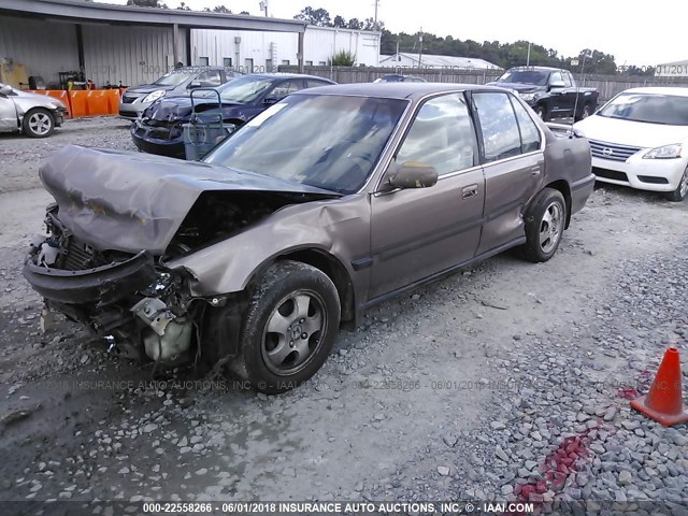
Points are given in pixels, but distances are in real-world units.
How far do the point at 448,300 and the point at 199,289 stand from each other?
257 cm

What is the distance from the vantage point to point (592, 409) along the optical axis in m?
3.32

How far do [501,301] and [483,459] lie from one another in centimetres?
215

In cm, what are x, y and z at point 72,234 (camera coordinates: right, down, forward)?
(-157, -13, 324)

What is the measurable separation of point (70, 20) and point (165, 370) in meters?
22.6

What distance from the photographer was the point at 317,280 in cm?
329

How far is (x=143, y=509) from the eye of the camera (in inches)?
98.7

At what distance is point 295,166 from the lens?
155 inches

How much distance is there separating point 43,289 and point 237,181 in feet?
3.81

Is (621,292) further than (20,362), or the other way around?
(621,292)

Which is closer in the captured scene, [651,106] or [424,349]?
[424,349]

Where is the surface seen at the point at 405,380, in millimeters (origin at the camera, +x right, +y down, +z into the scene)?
(396, 782, 3592)

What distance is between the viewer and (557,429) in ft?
10.3

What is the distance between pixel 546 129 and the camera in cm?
554

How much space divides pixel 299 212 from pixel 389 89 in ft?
5.15

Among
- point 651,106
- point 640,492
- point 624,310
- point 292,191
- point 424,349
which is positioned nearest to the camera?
point 640,492

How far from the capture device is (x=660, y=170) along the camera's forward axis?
8523 millimetres

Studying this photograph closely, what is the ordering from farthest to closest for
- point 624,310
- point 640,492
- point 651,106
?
point 651,106 > point 624,310 > point 640,492

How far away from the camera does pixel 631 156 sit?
8.77m

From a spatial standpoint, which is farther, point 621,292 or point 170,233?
point 621,292

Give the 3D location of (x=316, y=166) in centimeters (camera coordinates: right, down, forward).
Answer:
(-19, -64, 388)

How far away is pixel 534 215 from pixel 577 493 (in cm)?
307

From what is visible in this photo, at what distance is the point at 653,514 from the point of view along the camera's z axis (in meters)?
2.57
